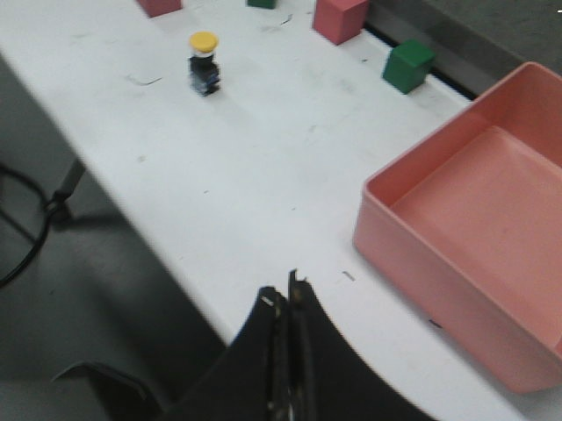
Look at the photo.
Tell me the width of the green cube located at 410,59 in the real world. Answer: 6.2 cm
